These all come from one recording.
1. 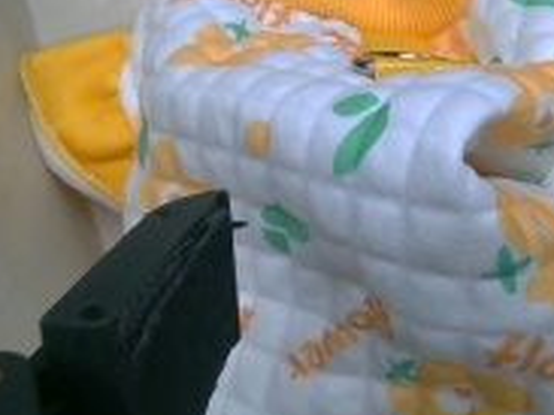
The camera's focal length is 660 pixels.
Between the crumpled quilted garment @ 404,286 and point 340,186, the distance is 2.0 centimeters.
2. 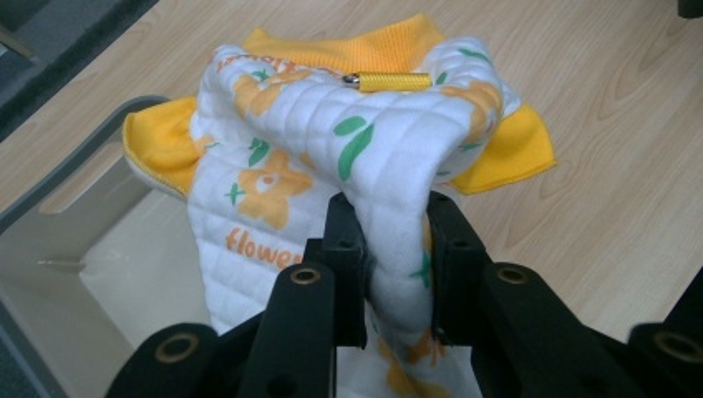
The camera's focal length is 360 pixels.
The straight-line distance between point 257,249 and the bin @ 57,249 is 29.1 centimeters.
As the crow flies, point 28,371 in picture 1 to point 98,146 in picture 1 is 13.4 centimeters.
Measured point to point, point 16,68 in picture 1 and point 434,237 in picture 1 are 15.2 centimeters apart.
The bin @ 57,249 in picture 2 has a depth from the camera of 31.5 centimeters.
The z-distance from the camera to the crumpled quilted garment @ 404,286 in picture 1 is 10.9 centimeters.
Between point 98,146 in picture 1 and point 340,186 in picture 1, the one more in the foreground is point 340,186 in picture 1.
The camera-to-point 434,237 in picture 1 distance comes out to 10.1 centimeters.
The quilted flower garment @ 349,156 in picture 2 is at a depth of 8.7 centimeters.
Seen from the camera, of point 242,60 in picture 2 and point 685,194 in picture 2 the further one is point 685,194 in picture 2.
